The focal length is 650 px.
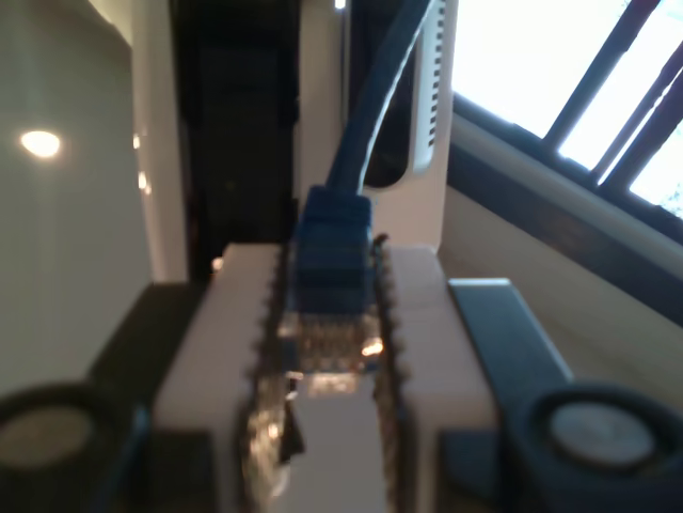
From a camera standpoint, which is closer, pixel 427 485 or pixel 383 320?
pixel 427 485

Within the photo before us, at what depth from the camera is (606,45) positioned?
2012 millimetres

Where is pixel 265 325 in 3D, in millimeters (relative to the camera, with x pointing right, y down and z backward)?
(-10, 9, -89)

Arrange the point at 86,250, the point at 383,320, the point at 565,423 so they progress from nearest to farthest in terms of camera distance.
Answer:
the point at 565,423 → the point at 383,320 → the point at 86,250

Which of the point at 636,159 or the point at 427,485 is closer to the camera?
the point at 427,485

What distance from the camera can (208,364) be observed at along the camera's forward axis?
0.262 feet

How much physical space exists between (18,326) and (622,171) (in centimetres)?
190.9

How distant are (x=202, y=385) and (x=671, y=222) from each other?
2.299 metres

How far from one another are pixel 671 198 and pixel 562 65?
54.4 centimetres

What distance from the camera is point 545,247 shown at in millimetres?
2184

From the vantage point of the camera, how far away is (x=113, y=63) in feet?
6.885

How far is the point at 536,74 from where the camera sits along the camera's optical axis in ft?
6.862

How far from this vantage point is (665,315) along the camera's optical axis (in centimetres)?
212.9

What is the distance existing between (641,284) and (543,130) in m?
0.592

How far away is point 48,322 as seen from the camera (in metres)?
1.960

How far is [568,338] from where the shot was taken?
2.254 m

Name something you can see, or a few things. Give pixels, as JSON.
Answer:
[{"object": "blue-booted clear plug", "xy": [333, 242]}]

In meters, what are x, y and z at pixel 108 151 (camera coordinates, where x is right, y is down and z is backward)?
(-0.711, -0.337, -2.016)
